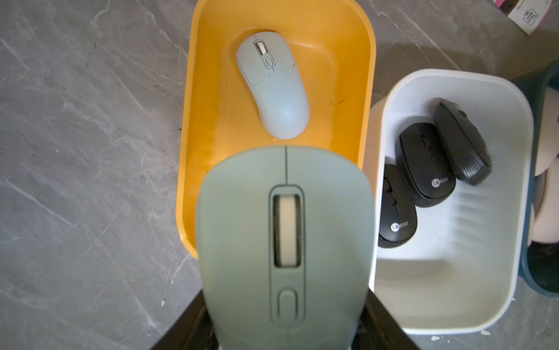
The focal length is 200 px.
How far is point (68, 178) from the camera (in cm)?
21.9
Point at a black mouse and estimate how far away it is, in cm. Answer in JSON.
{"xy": [422, 161], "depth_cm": 22.9}
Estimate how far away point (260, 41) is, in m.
0.208
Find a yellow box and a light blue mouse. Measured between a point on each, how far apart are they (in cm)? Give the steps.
Yellow box: pixel (325, 29), depth ≈ 20.9 cm
Light blue mouse: pixel (265, 57), depth ≈ 20.1 cm
Gap across the image ≈ 7.1 cm
Depth gap = 20.9 - 20.1 = 0.8 cm
Distance = sqrt(gap across the image^2 + depth gap^2) = sqrt(7.1^2 + 0.8^2) = 7.1 cm
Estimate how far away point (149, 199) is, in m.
0.229
